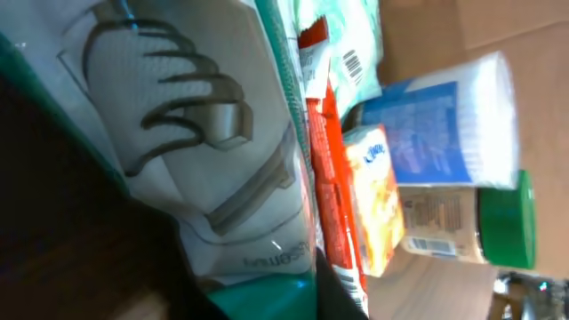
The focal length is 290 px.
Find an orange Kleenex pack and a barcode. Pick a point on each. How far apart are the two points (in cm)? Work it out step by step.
Orange Kleenex pack: pixel (374, 183), depth ≈ 15.1 cm
Barcode: pixel (352, 63), depth ≈ 16.7 cm
Offset in the image plane ≈ 6.9 cm
Depth offset = 16.7 - 15.1 = 1.6 cm
Straight-line distance = √(offset in the image plane² + depth offset²) = √(6.9² + 1.6²) = 7.1 cm
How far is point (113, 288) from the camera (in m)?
0.091
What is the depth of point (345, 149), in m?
0.140
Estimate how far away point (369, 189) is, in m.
0.147
